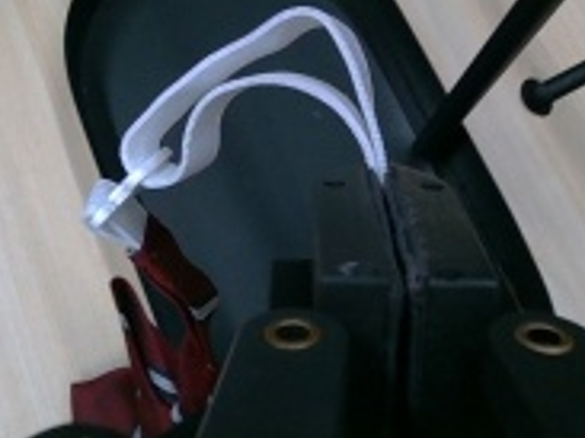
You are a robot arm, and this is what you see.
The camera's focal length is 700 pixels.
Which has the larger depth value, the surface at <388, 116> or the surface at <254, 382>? the surface at <388, 116>
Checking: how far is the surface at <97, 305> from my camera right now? 304 millimeters
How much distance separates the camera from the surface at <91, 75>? 329 millimeters
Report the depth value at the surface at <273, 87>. 337 millimeters
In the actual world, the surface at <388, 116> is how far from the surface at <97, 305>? 161 millimeters
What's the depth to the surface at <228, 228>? 316 millimeters
